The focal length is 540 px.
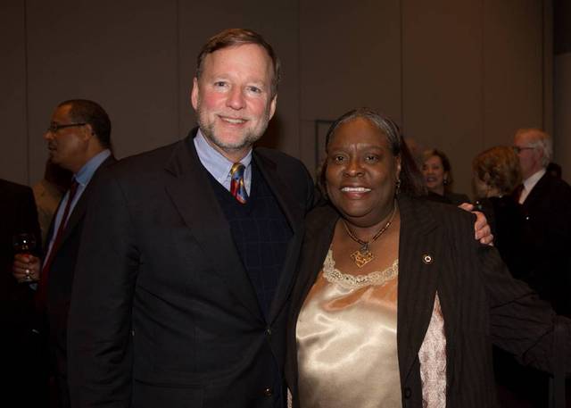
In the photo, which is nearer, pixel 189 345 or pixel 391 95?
pixel 189 345

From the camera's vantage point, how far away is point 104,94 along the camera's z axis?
5.20 meters

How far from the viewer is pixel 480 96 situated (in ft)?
24.7

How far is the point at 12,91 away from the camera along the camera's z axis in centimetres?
481

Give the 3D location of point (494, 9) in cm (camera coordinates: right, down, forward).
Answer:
(292, -271, 752)

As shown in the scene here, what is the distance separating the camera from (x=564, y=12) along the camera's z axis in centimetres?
771

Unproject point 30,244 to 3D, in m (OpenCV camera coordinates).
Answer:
(-1.28, 0.20, 2.71)

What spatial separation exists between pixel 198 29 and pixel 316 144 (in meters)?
1.83

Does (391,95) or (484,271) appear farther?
(391,95)

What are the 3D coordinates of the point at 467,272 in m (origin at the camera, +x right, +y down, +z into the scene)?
(0.59, 0.22, 1.74)

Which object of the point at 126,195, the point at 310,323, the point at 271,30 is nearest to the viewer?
the point at 126,195

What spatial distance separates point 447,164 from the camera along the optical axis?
495cm

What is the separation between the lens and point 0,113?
4766 mm

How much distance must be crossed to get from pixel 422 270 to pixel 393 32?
18.4ft

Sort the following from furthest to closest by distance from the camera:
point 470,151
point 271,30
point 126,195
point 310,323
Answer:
point 470,151 > point 271,30 > point 310,323 > point 126,195

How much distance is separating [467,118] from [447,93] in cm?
48

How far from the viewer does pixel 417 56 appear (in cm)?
698

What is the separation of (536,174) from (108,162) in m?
3.28

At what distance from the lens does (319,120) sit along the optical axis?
631 cm

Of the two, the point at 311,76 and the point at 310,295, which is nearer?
the point at 310,295

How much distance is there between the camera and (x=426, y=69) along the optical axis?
23.2 ft

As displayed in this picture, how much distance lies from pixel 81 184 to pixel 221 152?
4.72 ft

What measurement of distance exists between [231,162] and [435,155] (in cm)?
346
